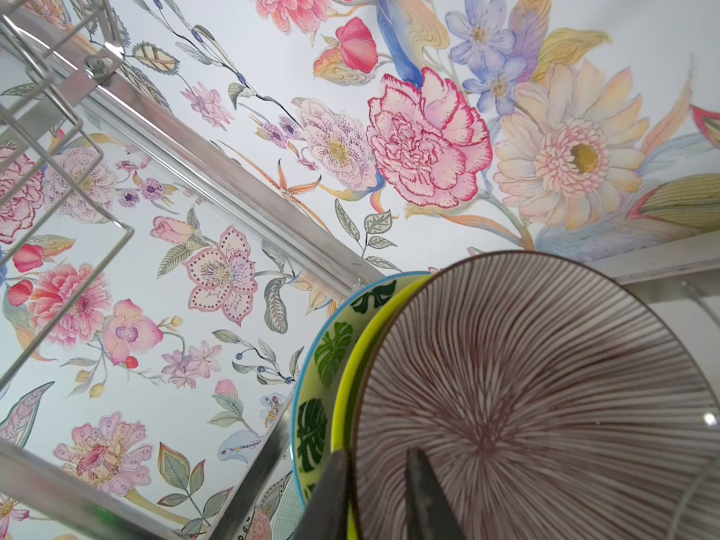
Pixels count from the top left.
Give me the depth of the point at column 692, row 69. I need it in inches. Roughly 7.1 inches.
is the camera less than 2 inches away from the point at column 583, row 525 no
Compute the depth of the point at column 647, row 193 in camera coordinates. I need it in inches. 9.5 inches from the camera.
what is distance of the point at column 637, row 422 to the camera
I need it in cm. Close to 10.8 centimetres.
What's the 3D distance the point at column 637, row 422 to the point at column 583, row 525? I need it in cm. Estimated: 3.3 centimetres.
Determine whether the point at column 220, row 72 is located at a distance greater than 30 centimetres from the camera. yes
